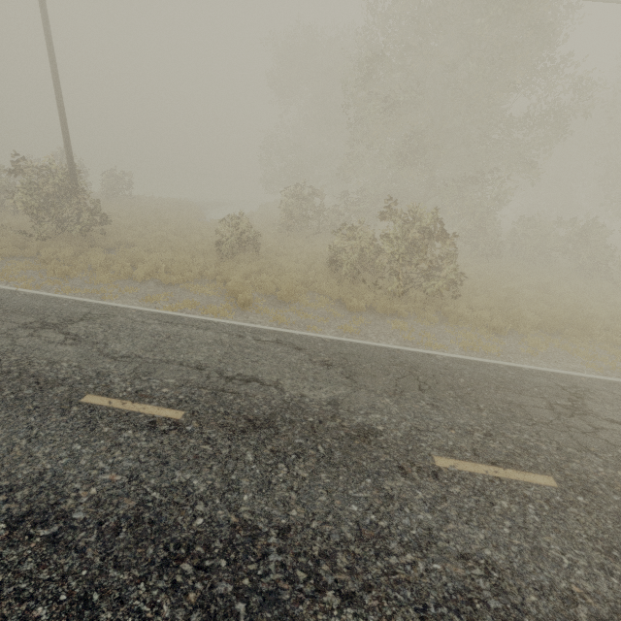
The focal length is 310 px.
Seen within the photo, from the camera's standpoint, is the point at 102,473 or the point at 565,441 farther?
the point at 565,441

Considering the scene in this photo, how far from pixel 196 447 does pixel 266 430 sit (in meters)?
1.06

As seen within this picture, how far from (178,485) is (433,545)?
10.6ft

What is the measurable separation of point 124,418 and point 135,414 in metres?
0.15

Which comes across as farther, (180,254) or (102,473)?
(180,254)

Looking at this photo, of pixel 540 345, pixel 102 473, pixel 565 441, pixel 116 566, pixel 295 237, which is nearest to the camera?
pixel 116 566

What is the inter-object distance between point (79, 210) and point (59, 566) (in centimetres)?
1566

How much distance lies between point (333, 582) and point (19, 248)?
1717 centimetres

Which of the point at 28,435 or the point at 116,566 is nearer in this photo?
the point at 116,566

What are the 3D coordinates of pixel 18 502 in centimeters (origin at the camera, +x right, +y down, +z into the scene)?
(-347, 228, 370)

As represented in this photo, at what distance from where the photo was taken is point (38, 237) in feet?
46.9

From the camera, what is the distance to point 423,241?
10797 mm

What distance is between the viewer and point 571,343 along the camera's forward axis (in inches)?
384

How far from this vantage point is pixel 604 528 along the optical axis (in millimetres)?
4066

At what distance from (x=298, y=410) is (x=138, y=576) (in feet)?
9.64

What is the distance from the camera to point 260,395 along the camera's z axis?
18.9 feet

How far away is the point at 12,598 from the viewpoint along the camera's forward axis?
2945mm

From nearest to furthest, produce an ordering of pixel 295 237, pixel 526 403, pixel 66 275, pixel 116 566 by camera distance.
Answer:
pixel 116 566
pixel 526 403
pixel 66 275
pixel 295 237

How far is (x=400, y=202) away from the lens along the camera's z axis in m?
21.6

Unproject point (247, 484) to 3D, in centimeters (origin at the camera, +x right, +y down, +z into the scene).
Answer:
(-84, 233, 415)

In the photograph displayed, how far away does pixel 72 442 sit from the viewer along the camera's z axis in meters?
4.47

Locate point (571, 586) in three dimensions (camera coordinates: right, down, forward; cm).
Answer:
(288, 305, 344)

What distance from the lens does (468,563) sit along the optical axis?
3.55m
